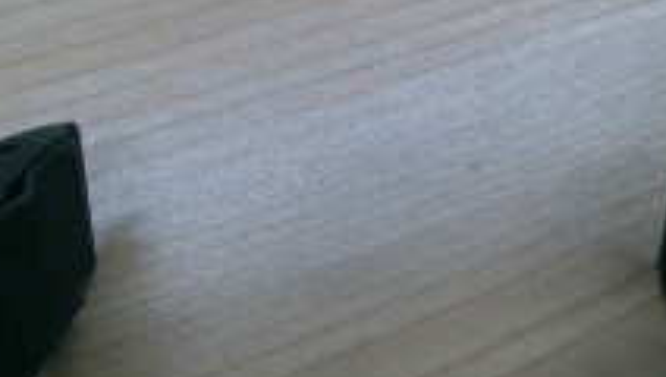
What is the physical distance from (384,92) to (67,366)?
0.210 ft

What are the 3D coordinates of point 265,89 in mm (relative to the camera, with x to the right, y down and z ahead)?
(-12, -17, 114)

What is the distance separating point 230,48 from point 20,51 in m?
0.037

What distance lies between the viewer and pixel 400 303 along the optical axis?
102 mm

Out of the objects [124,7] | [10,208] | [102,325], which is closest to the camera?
[10,208]

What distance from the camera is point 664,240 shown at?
0.335ft

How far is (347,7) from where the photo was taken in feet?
0.397

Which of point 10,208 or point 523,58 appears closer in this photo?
point 10,208

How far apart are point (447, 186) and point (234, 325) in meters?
0.039

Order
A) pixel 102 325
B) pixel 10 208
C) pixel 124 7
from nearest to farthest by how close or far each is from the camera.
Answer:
pixel 10 208 → pixel 102 325 → pixel 124 7

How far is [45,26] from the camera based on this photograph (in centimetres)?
11.8

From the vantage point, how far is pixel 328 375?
0.098m

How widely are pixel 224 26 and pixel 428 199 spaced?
4.7 centimetres

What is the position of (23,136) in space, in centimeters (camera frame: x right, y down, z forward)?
(-3.9, -0.7, 8.4)

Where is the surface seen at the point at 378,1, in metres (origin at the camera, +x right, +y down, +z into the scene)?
(0.008, -0.034, 0.122)

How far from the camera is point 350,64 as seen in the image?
0.383 ft

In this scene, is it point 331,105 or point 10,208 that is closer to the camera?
point 10,208

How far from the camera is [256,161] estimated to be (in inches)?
4.31

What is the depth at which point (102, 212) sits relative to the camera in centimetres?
10.6

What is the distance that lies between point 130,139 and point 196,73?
0.052 feet

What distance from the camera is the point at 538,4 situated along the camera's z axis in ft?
0.403

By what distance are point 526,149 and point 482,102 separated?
0.011 m
